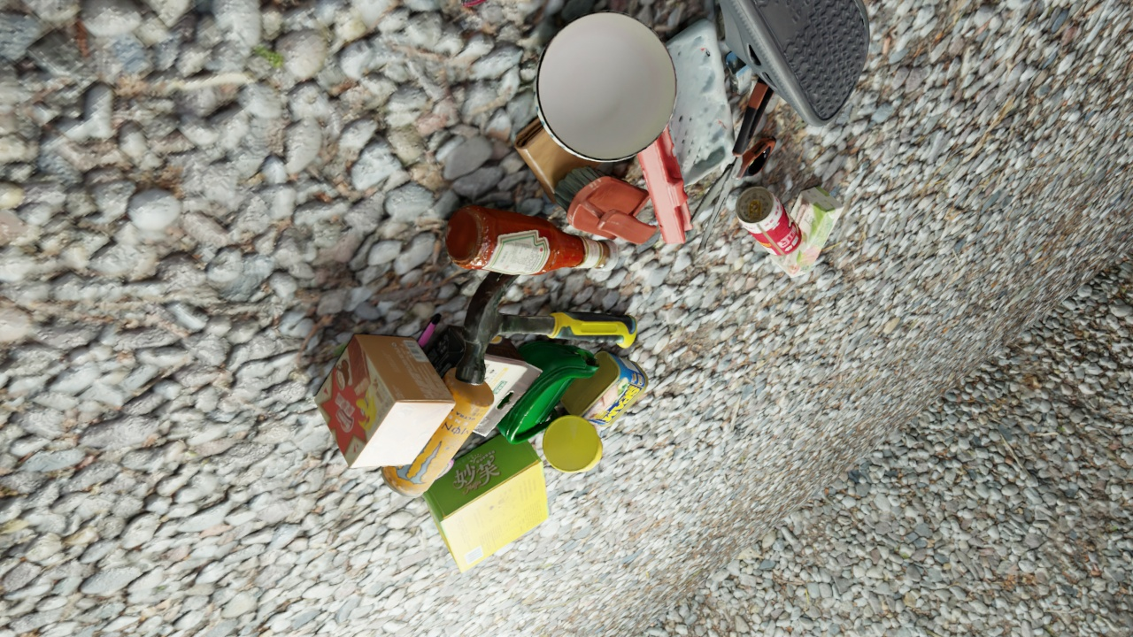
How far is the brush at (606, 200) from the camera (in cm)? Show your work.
Opposite edges: (556, 187), (657, 230)
Actual size parallel to the image plane ≈ 10.7 cm
Size in the image = sqrt((657 - 556)^2 + (230 - 187)^2) = 110 px
Focal length ≈ 810 px
Distance from the camera = focal length * actual size / size in the image = 810 * 10.7 / 110 = 78.8 cm
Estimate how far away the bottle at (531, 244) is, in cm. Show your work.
Opposite edges: (446, 231), (617, 260)
Actual size parallel to the image plane ≈ 17.0 cm
Size in the image = sqrt((617 - 446)^2 + (260 - 231)^2) = 173 px
Distance from the camera = focal length * actual size / size in the image = 810 * 17.0 / 173 = 79.6 cm
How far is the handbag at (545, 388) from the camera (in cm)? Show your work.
Opposite edges: (589, 351), (508, 442)
Actual size parallel to the image plane ≈ 15.1 cm
Size in the image = sqrt((589 - 508)^2 + (442 - 351)^2) = 122 px
Distance from the camera = focal length * actual size / size in the image = 810 * 15.1 / 122 = 100.3 cm
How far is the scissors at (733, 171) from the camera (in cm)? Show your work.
Opposite edges: (762, 80), (696, 259)
Actual size parallel to the image plane ≈ 20.6 cm
Size in the image = sqrt((762 - 696)^2 + (259 - 80)^2) = 191 px
Distance from the camera = focal length * actual size / size in the image = 810 * 20.6 / 191 = 87.4 cm
